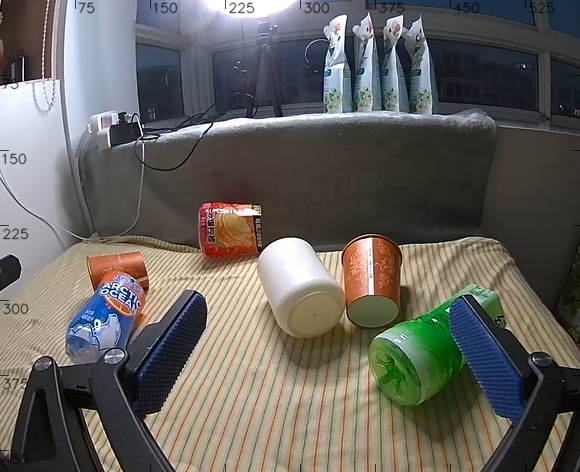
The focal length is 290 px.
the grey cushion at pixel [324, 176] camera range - 45.7cm
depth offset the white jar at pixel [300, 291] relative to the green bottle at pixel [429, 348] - 8.4cm
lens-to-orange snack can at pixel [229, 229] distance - 42.8cm
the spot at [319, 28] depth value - 96.7cm
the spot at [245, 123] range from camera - 45.3cm
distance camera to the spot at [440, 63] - 95.5cm
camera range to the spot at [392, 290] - 26.7cm
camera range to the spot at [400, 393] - 19.0cm
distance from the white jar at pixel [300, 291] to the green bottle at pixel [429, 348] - 12.2cm
